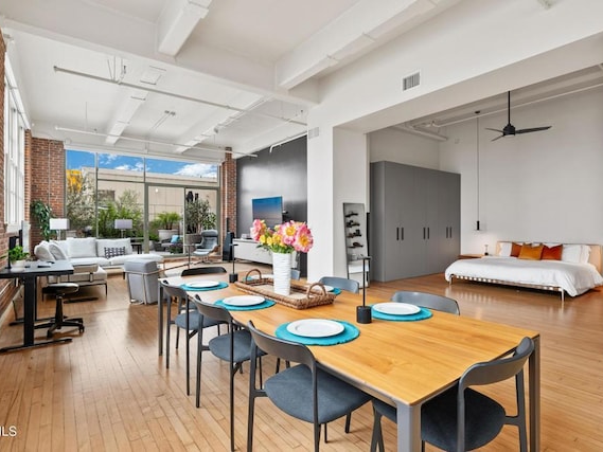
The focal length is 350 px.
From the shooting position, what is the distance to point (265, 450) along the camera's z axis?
1.88 m

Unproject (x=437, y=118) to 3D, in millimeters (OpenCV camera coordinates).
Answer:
(2967, -2363, 7537)

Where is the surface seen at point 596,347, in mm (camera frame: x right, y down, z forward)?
(2840, 1174, 3284)

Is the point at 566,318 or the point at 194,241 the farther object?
the point at 194,241

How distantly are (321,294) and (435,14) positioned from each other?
12.2 ft

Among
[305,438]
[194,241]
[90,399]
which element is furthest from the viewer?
[194,241]

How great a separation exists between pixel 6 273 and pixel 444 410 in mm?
3856

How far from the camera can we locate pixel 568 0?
3.25m

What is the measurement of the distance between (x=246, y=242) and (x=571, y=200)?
777cm

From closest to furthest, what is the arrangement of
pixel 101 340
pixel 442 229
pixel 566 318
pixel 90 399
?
pixel 90 399
pixel 101 340
pixel 566 318
pixel 442 229

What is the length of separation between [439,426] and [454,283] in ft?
20.3

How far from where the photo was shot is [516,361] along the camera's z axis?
47.8 inches

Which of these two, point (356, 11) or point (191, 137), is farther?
point (191, 137)

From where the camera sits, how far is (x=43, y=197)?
27.6 feet

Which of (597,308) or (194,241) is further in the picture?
(194,241)

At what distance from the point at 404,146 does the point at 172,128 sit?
5832mm

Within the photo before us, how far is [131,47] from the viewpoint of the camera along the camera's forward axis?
13.9 ft

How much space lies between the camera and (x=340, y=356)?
134 cm

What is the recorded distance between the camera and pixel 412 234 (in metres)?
7.52

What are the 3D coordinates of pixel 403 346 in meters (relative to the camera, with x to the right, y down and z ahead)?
(0.43, 0.51, 1.45)

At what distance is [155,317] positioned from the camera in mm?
4552

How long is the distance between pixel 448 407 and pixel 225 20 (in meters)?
4.61

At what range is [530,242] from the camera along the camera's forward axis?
7.38 meters
